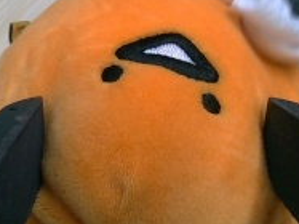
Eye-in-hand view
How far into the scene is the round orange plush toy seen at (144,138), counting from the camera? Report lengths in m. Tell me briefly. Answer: The depth of the round orange plush toy seen at (144,138) is 0.08 m.
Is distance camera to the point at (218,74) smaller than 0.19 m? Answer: Yep
